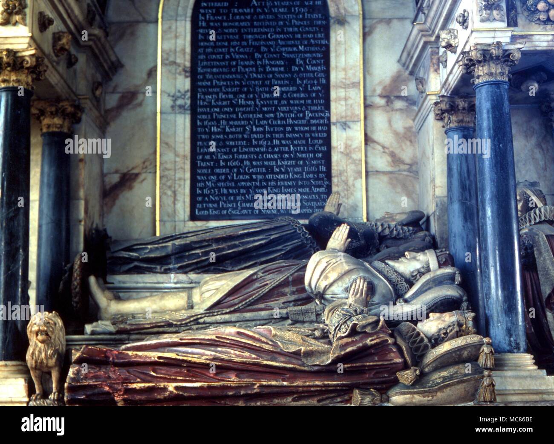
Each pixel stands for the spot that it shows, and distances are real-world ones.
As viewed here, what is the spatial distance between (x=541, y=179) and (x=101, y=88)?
18.7ft

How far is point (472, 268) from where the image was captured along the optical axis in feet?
34.6

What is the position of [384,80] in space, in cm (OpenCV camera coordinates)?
(144, -189, 1275)

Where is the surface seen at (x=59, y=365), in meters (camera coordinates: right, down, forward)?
(-2.14, 1.41, 9.33)

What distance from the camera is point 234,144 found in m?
12.5

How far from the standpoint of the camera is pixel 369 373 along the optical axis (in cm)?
898

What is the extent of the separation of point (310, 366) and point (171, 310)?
2.01 metres

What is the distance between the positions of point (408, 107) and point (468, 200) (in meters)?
2.09

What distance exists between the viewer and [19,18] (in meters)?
9.98

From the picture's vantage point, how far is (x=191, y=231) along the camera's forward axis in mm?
11422

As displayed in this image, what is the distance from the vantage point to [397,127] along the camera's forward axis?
1262 cm

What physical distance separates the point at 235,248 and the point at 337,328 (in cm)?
239

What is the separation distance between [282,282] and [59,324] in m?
2.45

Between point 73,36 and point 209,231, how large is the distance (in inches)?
113

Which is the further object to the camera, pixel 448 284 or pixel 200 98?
pixel 200 98

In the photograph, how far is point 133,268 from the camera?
11.2 m

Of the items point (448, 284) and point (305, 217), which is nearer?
point (448, 284)

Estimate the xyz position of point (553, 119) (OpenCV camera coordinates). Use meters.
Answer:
(3.41, -1.26, 11.69)

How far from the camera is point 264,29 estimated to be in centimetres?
1278

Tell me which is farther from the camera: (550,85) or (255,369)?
(550,85)

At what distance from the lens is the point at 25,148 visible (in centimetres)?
1006
